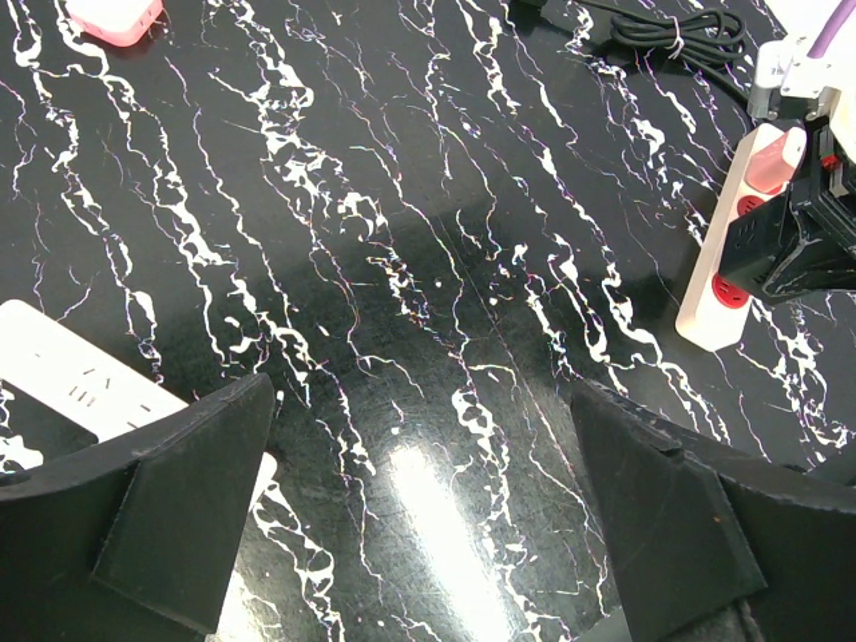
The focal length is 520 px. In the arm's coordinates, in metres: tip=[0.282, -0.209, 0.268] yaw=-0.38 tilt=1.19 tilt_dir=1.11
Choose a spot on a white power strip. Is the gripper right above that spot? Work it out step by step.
White power strip: at (70, 375)
Spot straight below the gripper: (358, 456)
Error right in the picture ≈ -0.187 m
Error up in the picture ≈ 0.042 m
Picture right, in the arm's axes = (cos(yaw), sin(yaw)) = (cos(-0.38), sin(-0.38)) = (0.929, -0.371)
Picture up, in the arm's axes = (-sin(yaw), cos(yaw)) = (0.371, 0.929)
Move = error right × picture right + error up × picture up = -0.187 × (0.929, -0.371) + 0.042 × (0.371, 0.929) = (-0.158, 0.108) m
New position = tip + move = (0.282, -0.209) + (-0.158, 0.108) = (0.124, -0.101) m
Length of the move = √((-0.158)² + 0.108²) = 0.191 m
Lined up (within 0.02 m)? 0.191 ≥ 0.02, so no
